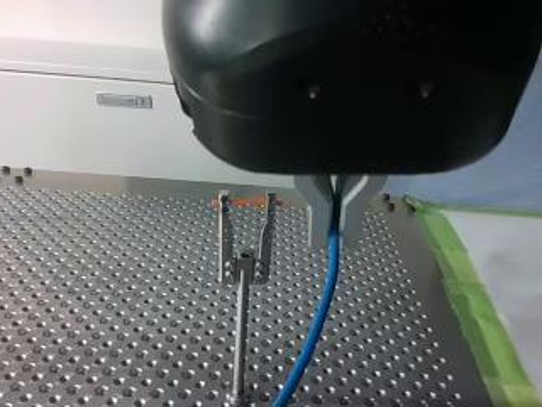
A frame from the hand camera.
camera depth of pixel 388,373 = 41.3 centimetres
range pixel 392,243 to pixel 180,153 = 70.3 centimetres
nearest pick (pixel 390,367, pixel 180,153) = pixel 390,367
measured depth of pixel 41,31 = 134.1 centimetres
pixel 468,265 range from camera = 58.0 centimetres
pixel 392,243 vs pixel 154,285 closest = pixel 154,285
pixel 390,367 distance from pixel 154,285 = 23.5 centimetres
